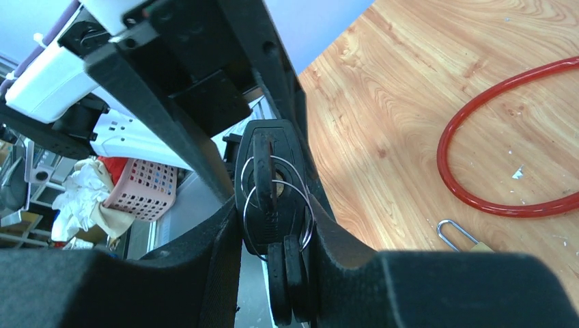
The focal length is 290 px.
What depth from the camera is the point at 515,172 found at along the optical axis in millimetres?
321

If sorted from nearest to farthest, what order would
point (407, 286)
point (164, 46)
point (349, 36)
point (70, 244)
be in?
point (407, 286) < point (164, 46) < point (349, 36) < point (70, 244)

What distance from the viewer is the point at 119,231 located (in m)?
0.800

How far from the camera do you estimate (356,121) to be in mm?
523

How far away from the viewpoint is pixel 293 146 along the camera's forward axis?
0.127 m

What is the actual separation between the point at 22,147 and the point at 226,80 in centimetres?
64.8

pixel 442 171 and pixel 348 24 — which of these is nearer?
pixel 442 171

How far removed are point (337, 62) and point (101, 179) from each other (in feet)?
2.179

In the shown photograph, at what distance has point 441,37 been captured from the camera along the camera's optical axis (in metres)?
0.469

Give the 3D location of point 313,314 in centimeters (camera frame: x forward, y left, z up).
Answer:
(9.8, -0.9, -5.1)

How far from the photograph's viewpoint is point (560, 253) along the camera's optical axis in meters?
0.271

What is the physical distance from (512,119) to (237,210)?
0.373m

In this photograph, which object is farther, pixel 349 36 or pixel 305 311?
pixel 349 36

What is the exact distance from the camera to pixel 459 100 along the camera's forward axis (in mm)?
403

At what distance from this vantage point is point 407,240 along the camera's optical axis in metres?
0.372

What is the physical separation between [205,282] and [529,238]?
34.2cm

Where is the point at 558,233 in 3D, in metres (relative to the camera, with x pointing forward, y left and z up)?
(0.277, -0.259, -0.068)
